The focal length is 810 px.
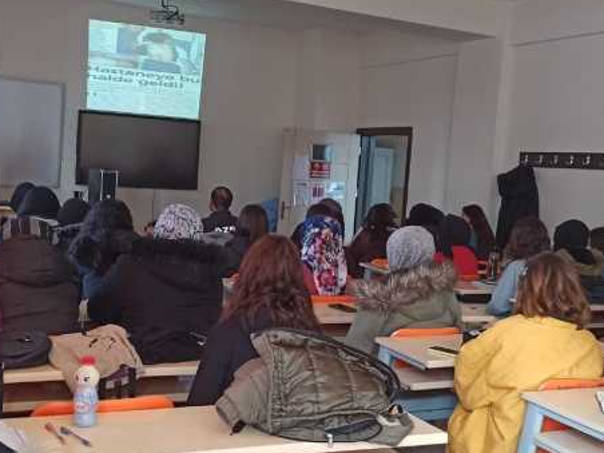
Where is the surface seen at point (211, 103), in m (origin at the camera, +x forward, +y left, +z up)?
(9.91, 1.09, 1.49)

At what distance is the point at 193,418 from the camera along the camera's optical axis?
7.72ft

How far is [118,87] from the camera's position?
30.6 ft

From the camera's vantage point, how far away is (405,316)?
369 centimetres

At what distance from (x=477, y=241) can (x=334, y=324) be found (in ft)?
10.6

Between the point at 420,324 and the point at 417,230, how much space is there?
44cm

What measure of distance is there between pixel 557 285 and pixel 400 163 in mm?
7537

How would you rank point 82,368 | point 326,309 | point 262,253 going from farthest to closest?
1. point 326,309
2. point 262,253
3. point 82,368

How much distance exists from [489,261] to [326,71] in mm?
4637

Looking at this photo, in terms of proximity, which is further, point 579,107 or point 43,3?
point 43,3

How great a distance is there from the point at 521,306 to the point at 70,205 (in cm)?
405

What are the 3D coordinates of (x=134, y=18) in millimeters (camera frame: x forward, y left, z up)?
(9418, 1909, 2380)

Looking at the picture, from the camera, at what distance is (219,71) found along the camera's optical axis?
9.94m

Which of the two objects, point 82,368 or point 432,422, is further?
point 432,422

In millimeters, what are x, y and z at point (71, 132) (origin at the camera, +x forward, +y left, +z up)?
(9215, 2558, 1040)

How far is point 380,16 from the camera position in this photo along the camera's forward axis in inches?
285

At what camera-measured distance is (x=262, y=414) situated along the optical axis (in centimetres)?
218

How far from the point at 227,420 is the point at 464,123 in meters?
6.56

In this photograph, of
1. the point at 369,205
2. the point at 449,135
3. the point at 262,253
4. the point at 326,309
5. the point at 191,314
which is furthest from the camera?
the point at 369,205

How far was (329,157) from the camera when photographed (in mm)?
9927

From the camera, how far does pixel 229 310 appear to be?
2.79m

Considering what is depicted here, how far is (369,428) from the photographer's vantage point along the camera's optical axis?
87.6 inches

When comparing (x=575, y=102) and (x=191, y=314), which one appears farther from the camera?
(x=575, y=102)
